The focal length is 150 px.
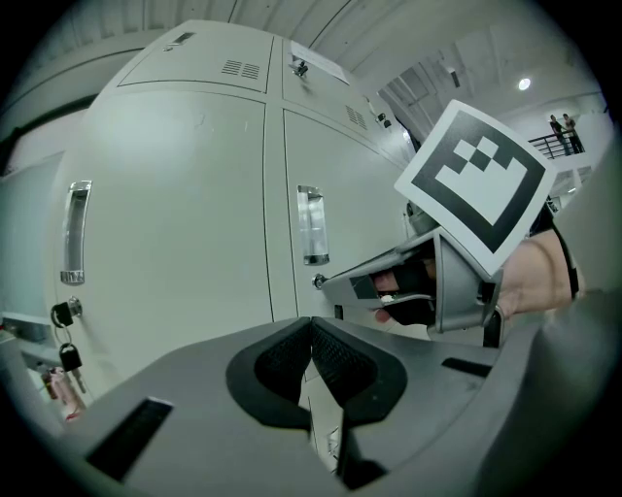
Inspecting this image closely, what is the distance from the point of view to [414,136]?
3.977m

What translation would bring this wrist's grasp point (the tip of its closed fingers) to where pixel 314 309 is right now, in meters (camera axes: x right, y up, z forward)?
(-0.003, -0.030, 0.075)

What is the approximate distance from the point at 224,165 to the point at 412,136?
258.83 inches

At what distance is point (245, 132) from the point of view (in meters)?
0.156

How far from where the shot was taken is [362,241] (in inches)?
9.80

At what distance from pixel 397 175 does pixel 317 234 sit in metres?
0.377

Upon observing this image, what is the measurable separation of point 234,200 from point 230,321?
129mm

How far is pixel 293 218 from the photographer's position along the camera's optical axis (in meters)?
0.183

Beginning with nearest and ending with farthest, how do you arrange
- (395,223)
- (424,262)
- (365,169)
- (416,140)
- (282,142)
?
(424,262) < (282,142) < (365,169) < (395,223) < (416,140)

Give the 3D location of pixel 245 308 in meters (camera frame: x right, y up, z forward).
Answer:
(-0.069, -0.066, 0.142)

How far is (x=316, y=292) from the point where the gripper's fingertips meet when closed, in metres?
0.080

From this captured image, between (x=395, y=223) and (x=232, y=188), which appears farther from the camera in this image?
(x=395, y=223)

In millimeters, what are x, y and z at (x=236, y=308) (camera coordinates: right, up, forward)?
(-76, -64, 137)

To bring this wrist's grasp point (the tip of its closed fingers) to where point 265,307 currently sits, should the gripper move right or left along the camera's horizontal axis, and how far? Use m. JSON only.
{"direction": "left", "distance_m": 0.058}

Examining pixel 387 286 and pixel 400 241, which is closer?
pixel 387 286

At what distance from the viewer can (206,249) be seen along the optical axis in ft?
0.418

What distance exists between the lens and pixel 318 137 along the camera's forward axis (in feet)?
0.733

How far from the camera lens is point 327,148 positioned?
0.757 feet

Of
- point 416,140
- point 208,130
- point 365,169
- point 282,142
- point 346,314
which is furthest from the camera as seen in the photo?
point 416,140

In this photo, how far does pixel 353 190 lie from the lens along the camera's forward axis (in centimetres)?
25.3

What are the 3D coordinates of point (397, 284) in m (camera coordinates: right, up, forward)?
(0.059, -0.026, 0.090)

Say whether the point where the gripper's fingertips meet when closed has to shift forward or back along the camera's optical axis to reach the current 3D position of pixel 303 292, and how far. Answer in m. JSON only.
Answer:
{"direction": "forward", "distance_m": 0.070}

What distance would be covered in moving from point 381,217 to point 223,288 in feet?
1.009

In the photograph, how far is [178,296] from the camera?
108 mm

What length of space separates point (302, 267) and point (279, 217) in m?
0.067

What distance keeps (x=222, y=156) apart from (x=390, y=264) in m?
0.198

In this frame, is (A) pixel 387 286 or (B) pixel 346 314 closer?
(A) pixel 387 286
